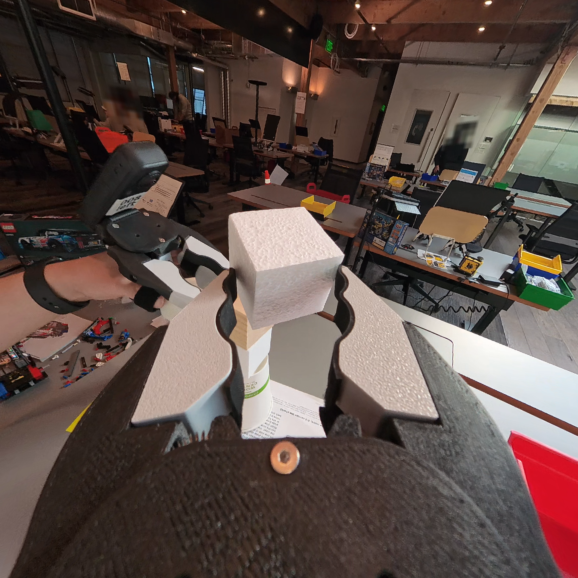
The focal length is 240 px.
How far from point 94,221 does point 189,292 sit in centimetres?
11.7

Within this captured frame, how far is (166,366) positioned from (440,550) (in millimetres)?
74

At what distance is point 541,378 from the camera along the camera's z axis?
0.486 m

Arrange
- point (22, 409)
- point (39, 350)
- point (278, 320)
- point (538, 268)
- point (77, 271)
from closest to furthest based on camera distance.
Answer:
point (278, 320), point (77, 271), point (22, 409), point (39, 350), point (538, 268)

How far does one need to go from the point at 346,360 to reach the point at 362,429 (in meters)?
0.019

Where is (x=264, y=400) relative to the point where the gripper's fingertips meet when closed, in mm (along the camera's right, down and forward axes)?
(-32, 168, 183)

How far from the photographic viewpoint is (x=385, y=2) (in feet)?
15.245

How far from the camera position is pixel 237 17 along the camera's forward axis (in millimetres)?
3816

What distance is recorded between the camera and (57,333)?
87.3 centimetres

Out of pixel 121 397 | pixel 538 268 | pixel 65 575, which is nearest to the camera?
pixel 65 575

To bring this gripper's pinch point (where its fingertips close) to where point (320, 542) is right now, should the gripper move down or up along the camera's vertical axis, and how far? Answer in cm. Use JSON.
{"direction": "down", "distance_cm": 5.5}

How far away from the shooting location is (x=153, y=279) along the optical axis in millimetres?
229

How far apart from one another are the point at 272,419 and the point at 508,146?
699.1 centimetres

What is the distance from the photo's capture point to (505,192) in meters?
1.273

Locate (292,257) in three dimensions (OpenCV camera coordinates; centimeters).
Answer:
(0.2, -1.6, 12.0)

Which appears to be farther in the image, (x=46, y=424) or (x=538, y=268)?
(x=538, y=268)

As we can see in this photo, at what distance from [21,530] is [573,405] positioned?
81.6 centimetres

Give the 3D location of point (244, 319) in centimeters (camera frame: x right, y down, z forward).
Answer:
(-4.3, 3.0, 23.7)

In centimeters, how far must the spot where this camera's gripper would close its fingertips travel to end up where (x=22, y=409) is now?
95.0

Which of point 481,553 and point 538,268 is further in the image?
point 538,268

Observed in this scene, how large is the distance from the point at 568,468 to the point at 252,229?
16.77 inches

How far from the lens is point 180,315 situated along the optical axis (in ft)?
0.314

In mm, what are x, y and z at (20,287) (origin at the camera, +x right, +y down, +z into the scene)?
(-279, -2, 252)

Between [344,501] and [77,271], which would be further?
[77,271]

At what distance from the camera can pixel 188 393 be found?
67 millimetres

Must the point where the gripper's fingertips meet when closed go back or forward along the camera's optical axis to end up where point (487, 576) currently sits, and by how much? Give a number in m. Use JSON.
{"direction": "back", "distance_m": 0.116}

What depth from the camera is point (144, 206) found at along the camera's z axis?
2.955ft
